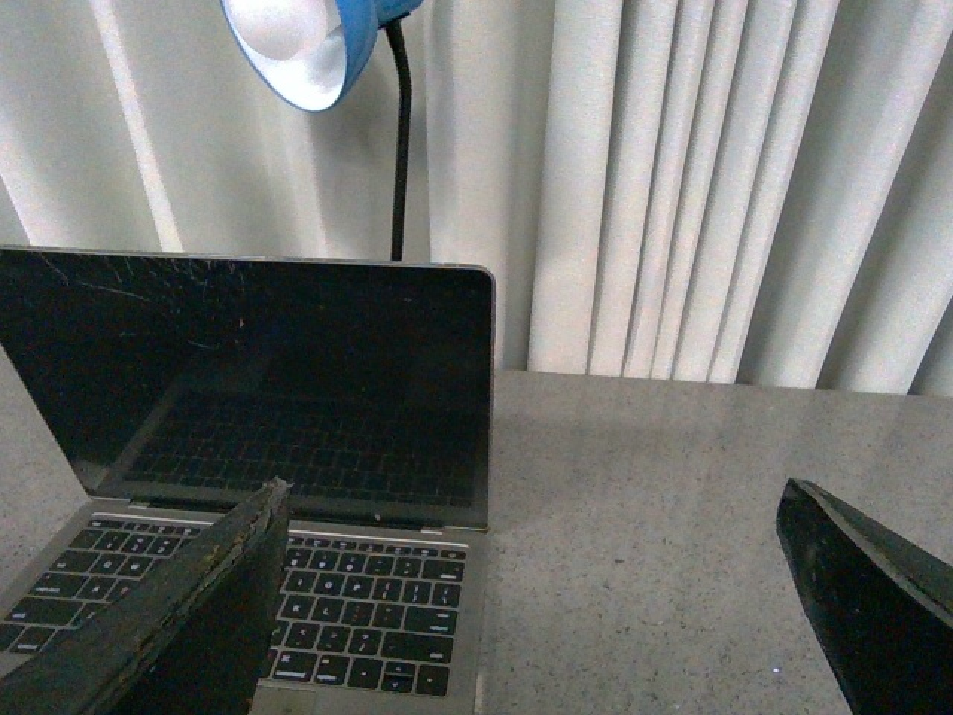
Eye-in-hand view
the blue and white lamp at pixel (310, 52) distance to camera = 36.0 cm
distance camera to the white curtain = 50.1 cm
